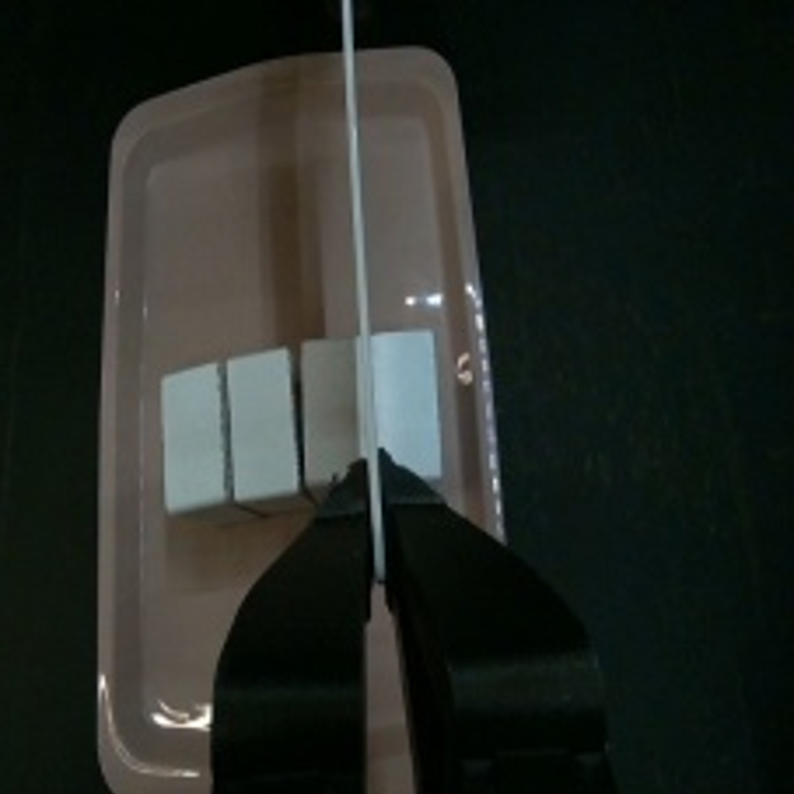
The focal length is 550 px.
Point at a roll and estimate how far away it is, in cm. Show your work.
Pixel: (264, 435)
Edge pixels: (233, 436), (295, 429)
Size in the image = √((295 − 233)² + (436 − 429)²) = 62 px
True size ≈ 2.1 cm
Distance from the camera = focal length × true size ÷ size in the image = 550 × 2.1 ÷ 62 = 18.6 cm
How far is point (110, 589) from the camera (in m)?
0.210
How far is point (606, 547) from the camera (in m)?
0.201
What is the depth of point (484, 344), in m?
0.212
